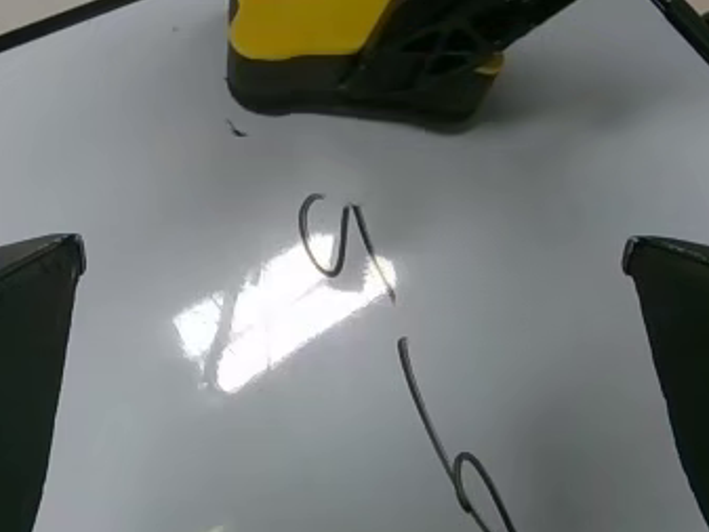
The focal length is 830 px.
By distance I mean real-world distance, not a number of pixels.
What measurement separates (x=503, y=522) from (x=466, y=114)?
0.354 ft

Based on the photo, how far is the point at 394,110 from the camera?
230 mm

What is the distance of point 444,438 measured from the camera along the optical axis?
0.639ft

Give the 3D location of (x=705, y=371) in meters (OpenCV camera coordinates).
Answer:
(0.037, 0.011, 0.092)

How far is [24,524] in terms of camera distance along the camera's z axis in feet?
0.270

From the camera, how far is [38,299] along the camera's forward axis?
8.4 centimetres

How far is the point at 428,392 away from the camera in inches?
7.85

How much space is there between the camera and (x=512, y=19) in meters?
0.196

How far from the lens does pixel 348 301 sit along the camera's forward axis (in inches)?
8.13

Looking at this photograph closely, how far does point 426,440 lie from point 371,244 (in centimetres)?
5.1

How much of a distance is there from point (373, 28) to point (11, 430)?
0.151 meters

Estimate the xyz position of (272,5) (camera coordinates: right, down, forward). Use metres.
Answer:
(-0.021, -0.066, 0.206)

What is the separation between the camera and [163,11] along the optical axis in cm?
25.2

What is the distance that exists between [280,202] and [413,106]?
0.046 m

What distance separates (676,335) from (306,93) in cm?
14.3

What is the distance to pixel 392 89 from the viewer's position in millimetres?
216

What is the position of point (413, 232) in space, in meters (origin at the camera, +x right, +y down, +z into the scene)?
(0.015, -0.009, 0.219)
